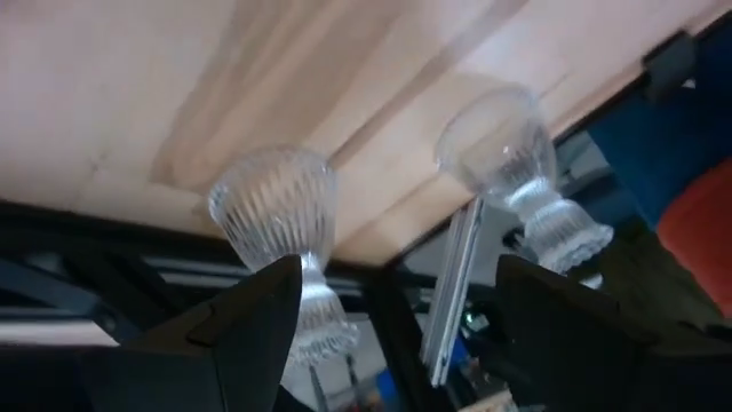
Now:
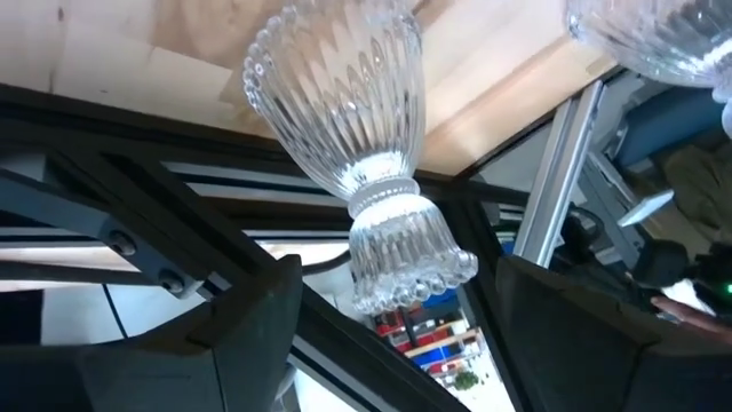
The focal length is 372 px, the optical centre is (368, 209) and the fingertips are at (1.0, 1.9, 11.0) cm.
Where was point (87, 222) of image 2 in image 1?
[83, 303]
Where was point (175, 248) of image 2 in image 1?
[147, 322]
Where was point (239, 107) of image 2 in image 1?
[204, 219]
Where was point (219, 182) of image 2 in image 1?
[182, 272]
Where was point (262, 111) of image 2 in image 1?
[219, 222]
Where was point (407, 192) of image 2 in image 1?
[313, 282]
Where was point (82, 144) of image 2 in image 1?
[88, 247]
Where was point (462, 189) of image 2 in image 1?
[389, 277]
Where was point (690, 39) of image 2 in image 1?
[502, 184]
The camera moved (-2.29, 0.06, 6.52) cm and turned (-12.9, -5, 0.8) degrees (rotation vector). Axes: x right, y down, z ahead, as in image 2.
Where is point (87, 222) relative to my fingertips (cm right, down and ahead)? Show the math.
Match in image 1: (83, 303)
Lens distortion: small
With the camera's turn undone = (83, 303) rotated by (12.9, 5, -0.8) degrees = (140, 218)
Parallax in x = 140 − 87 = 53 px
Pixels from centre = 140 − 368 = -228 px
Depth = (focal length × move right − pixels from centre × move ahead) ÷ parallax = (372 × (-2.29) − (-228) × 6.52) ÷ 53 = (-851.88 − (-1486.56)) ÷ 53 = 634.68 ÷ 53 = 12.0 cm
Right of the camera = (x − centre x) × depth ÷ focal length = (87 − 368) × 12.0 ÷ 372 = -9.1 cm
Down from the camera = (y − centre y) × depth ÷ focal length = (222 − 209) × 12.0 ÷ 372 = 0.4 cm
Offset = (right, down, depth) − fingertips = (-9.1, 0.4, 12.0) − (1.0, 1.9, 11.0) = (-10.1, -1.5, 1.0) cm
Would closing now pinch that exact spot? no
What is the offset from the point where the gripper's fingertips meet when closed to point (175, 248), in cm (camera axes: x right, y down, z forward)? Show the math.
Match in image 1: (147, 322)
Lens distortion: small, but the shift is too small to rely on once the turn is undone
Depth ≈ 12.7 cm
Right of the camera = (x − centre x) × depth ÷ focal length = (175 − 368) × 12.7 ÷ 372 = -6.6 cm
Down from the camera = (y − centre y) × depth ÷ focal length = (248 − 209) × 12.7 ÷ 372 = 1.3 cm
Offset = (right, down, depth) − fingertips = (-6.6, 1.3, 12.7) − (1.0, 1.9, 11.0) = (-7.6, -0.6, 1.7) cm
Would closing now pinch that exact spot? no
